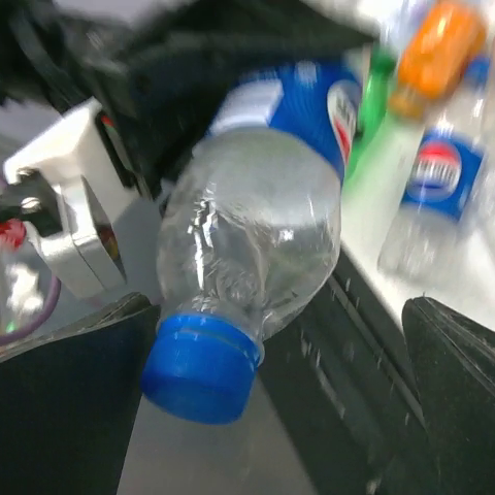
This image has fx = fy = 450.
How deep is the label at [298, 98] relative to the fingertips, in the gripper's pointing direction? A rough figure will do. Write numbers in words. nine centimetres
Approach-axis distance from fingertips to the orange bottle at [447, 43], please. A rough figure will do. Write numbers in words. thirty-five centimetres
Is the blue cap at [204, 358] on the left or right of the gripper as seen in the photo? left
